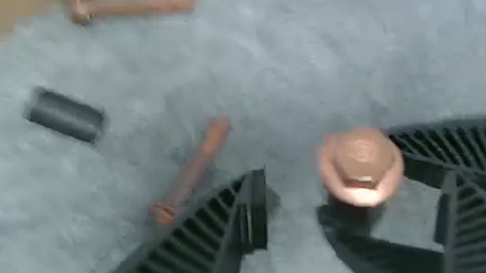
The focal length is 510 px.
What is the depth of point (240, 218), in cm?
11.5
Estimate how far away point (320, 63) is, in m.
0.345
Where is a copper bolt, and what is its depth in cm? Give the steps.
Pixel: (83, 9)
Endpoints: (67, 8), (193, 8)
Size in pixels = 193 - 67 = 126 px
Real size ≈ 7.5 cm
Distance = focal length * real size / size in pixels = 510 * 7.5 / 126 = 30.4 cm
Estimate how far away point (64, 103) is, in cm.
25.7
